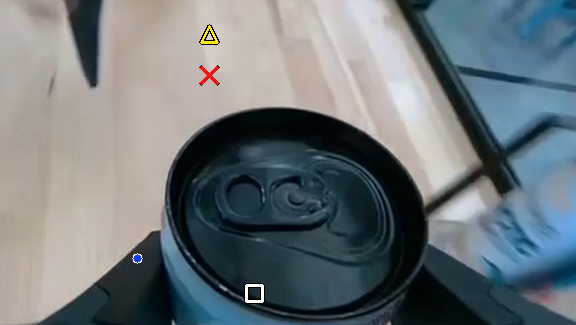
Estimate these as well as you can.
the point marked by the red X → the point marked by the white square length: 15 in
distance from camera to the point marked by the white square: 3 in
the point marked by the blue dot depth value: 3 in
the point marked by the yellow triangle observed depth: 18 in
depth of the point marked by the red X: 17 in
